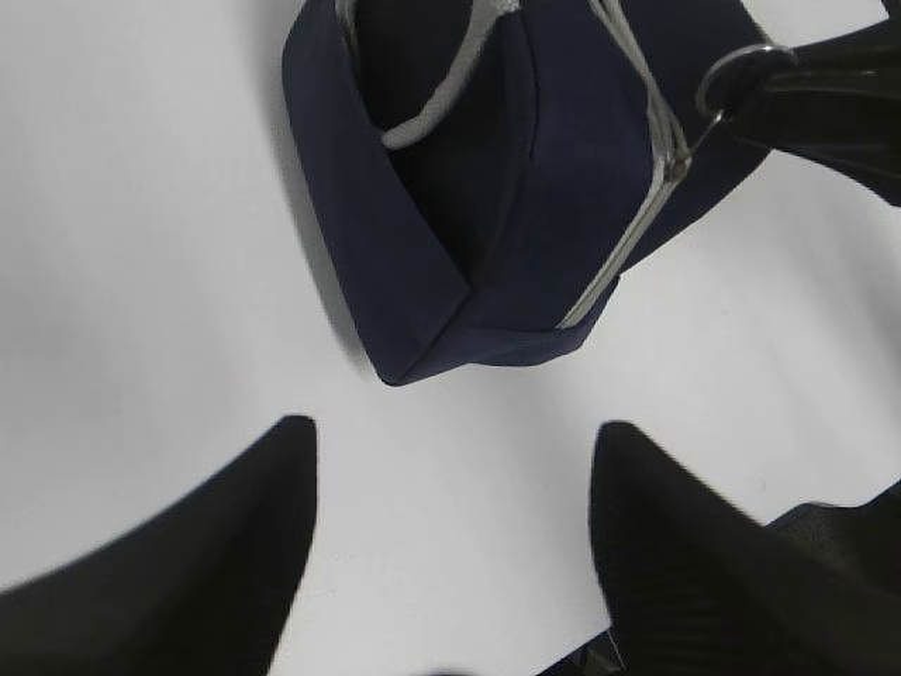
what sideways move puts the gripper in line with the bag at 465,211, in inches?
Right 0.1 inches.
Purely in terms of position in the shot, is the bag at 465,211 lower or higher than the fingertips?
Higher.
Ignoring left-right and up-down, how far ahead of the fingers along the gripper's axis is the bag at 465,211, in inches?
7.2 inches.
